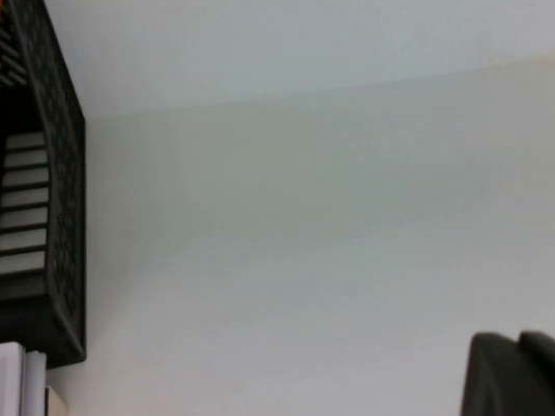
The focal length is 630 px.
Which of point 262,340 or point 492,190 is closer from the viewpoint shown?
point 262,340

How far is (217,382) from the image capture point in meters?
0.466

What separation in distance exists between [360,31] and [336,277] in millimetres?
245

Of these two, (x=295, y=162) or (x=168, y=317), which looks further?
(x=295, y=162)

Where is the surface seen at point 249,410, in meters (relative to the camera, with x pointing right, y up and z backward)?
(-0.021, -0.146, -0.454)

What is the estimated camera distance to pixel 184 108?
2.088 ft

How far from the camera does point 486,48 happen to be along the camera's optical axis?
652 mm

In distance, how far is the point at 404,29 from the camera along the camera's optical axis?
614mm

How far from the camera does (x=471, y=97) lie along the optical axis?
0.648 meters

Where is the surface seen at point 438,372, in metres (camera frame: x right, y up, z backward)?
(0.120, -0.122, -0.473)

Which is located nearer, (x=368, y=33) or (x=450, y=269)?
(x=450, y=269)

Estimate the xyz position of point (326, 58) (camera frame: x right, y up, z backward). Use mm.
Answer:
(49, 148, -624)

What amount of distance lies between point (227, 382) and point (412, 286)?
0.169 meters

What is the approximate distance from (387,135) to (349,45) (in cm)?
9.5

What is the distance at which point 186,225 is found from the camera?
55.0cm

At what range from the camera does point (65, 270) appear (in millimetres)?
456

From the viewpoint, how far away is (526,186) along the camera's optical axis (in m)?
0.579

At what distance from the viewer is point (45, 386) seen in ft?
1.390

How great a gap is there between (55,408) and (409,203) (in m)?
0.335

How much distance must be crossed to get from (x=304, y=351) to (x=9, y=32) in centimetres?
34.9

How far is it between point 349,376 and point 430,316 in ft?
0.275
